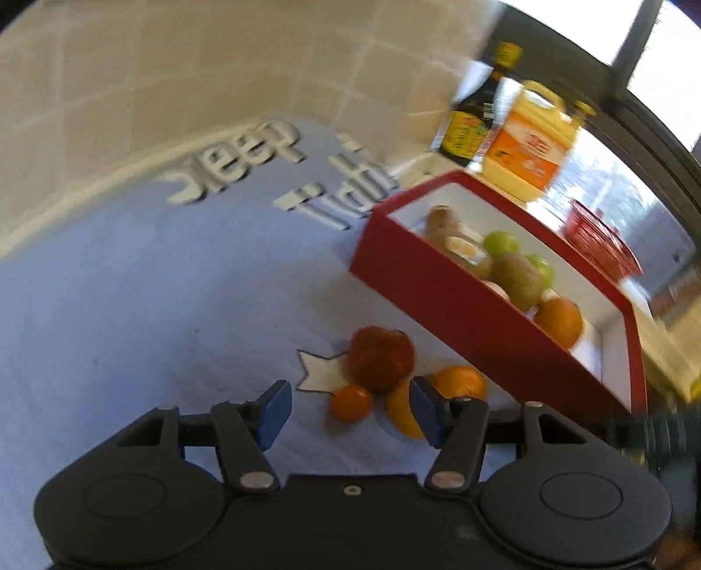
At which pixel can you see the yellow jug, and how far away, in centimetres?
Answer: column 528, row 145, 47.4 centimeters
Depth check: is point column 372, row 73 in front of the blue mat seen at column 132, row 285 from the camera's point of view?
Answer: no
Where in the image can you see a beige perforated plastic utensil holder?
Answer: not in this picture
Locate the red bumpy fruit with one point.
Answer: column 380, row 358
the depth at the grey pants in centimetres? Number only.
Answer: no grey pants in this image
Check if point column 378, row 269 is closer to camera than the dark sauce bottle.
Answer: yes
